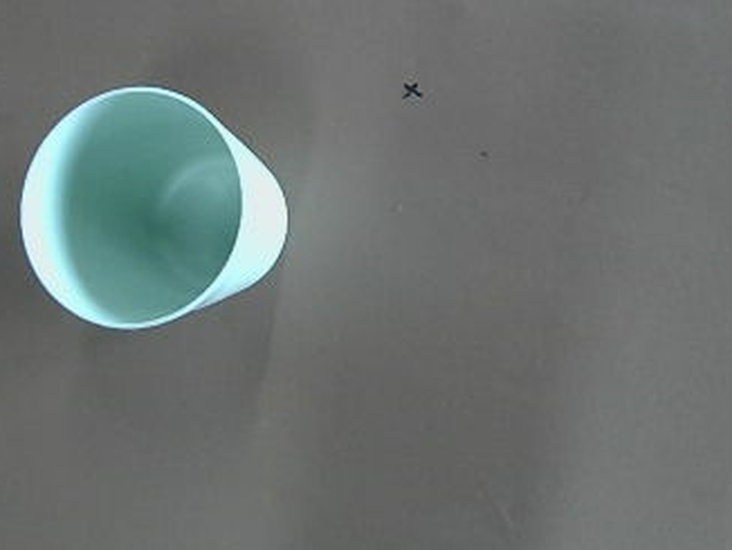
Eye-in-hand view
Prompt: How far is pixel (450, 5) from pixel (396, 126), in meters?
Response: approx 0.051 m

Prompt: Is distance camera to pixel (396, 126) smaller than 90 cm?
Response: Yes

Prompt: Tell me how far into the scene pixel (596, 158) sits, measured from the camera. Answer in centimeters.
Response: Depth: 37.9 cm.

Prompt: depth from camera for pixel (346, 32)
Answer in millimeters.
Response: Roughly 400 mm.

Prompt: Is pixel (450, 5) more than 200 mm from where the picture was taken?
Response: Yes

